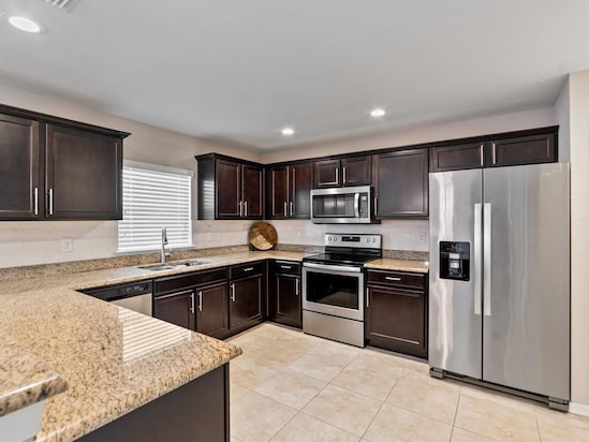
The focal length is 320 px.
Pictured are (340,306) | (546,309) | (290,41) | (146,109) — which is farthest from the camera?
(340,306)

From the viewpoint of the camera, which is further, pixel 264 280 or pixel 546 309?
pixel 264 280

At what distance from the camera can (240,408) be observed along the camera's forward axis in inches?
92.4

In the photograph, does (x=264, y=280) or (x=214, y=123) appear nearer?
(x=214, y=123)

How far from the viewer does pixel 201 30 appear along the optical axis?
1.82 m

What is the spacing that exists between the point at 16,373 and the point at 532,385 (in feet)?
10.4

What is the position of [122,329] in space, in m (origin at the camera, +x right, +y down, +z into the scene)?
(-0.75, 0.48, 1.36)

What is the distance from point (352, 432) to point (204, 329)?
185 centimetres

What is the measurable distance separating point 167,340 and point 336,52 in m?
1.96

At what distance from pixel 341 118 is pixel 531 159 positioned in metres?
1.84

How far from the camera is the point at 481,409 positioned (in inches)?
93.5

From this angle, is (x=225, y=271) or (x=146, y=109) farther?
(x=225, y=271)

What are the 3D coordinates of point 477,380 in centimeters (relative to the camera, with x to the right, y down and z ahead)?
(157, 137, 271)

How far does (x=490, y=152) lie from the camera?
124 inches

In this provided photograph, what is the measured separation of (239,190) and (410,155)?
221 cm

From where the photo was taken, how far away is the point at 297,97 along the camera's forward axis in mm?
2821

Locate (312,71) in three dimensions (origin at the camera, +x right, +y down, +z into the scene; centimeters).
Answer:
(13, -111, 235)

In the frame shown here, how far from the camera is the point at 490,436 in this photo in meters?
2.08

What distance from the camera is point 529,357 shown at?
97.2 inches

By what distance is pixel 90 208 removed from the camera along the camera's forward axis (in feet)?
8.79

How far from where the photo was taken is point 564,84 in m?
2.55

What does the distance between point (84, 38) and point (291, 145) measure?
117 inches

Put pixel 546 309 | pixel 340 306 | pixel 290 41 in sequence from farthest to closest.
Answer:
pixel 340 306 → pixel 546 309 → pixel 290 41
